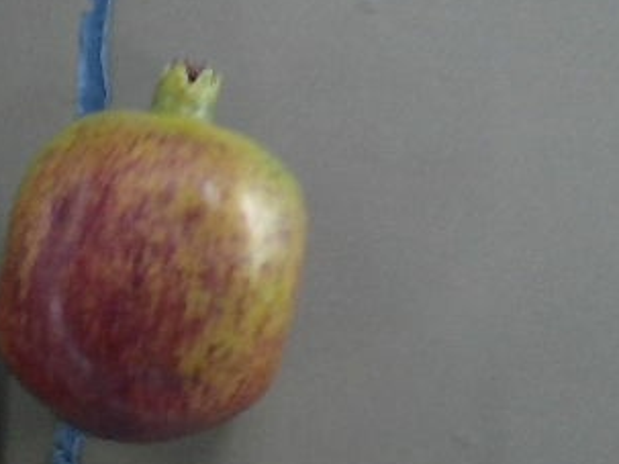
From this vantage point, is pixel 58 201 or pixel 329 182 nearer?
pixel 58 201

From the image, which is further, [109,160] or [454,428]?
[454,428]

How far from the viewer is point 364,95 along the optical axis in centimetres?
27.8

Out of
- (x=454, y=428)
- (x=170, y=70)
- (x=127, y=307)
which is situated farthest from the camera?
(x=454, y=428)

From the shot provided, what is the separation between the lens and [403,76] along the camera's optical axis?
0.921 ft

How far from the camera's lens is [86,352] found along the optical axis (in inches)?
7.46

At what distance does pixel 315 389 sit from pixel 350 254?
0.128ft

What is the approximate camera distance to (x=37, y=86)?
264 mm

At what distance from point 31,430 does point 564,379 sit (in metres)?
0.149

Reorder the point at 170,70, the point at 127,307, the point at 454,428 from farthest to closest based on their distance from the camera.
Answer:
the point at 454,428
the point at 170,70
the point at 127,307

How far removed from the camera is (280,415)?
0.262 m

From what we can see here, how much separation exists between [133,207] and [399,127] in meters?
0.111

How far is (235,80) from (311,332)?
7.5 centimetres

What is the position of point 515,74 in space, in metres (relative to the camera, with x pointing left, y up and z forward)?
(-0.061, 0.047, 0.286)

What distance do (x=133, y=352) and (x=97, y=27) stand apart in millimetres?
118

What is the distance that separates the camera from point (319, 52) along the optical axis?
10.93 inches

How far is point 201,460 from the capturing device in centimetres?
25.7

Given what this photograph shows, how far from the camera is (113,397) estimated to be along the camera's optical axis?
0.638 feet

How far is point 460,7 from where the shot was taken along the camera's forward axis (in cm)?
28.6

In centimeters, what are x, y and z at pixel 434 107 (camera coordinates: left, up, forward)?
(-3.6, 3.7, 28.1)

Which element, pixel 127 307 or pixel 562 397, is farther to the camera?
pixel 562 397

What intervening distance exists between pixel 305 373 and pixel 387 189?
5.8 cm

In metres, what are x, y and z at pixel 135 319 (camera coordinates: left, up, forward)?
(0.035, -0.018, 0.189)
